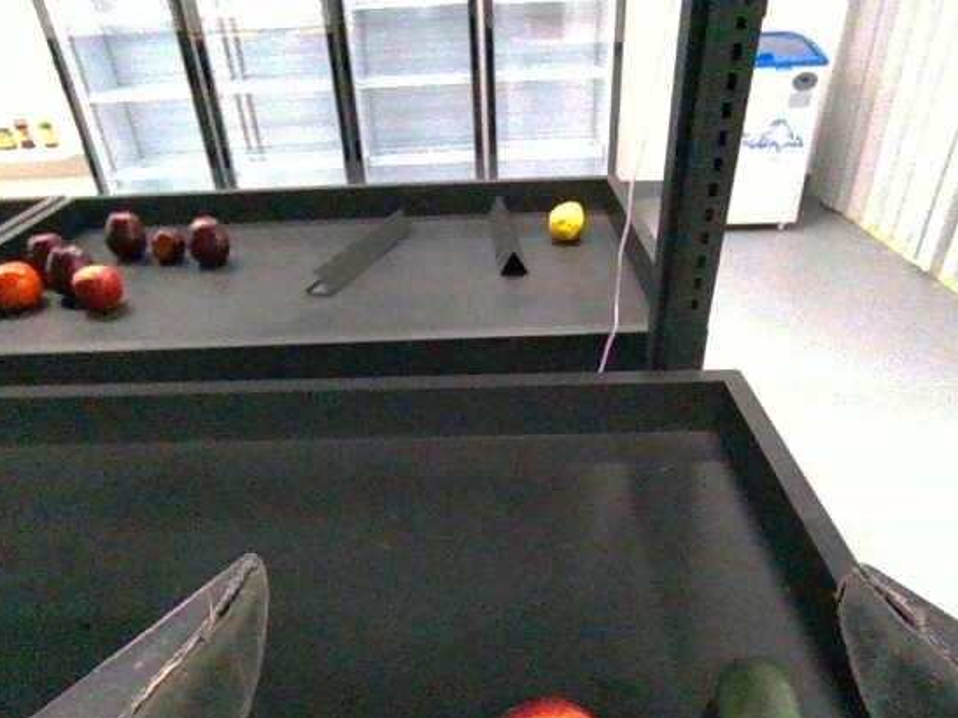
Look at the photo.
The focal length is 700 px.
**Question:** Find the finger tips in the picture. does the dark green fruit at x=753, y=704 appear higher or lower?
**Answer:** lower

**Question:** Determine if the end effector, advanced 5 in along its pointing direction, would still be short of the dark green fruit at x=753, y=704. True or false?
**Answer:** true

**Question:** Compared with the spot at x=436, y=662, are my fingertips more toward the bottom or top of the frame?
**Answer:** top

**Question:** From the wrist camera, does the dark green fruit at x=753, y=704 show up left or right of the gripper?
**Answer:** right

